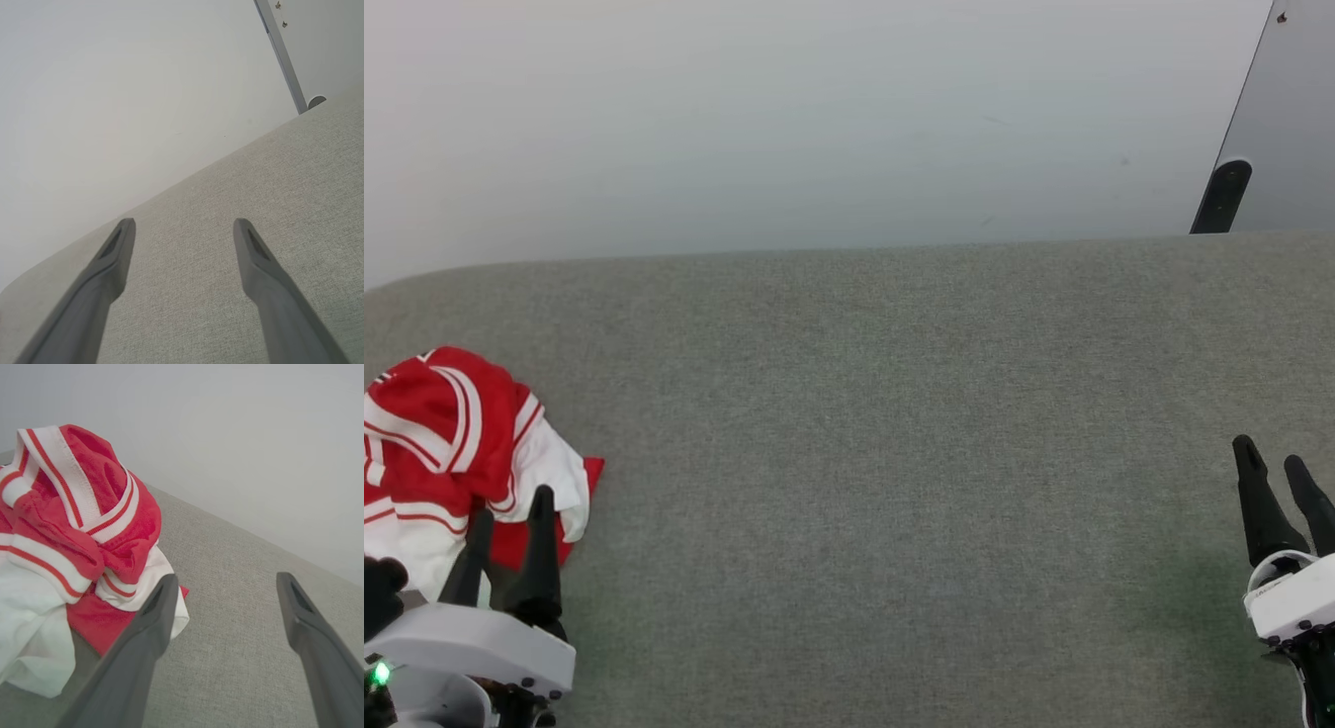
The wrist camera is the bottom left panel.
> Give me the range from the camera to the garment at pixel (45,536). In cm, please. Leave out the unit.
16.4
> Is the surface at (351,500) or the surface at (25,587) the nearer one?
surface at (25,587)
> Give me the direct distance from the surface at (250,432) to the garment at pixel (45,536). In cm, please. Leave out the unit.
44.8
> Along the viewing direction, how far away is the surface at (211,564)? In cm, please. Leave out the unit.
30.4
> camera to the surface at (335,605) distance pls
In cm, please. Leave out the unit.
32.0
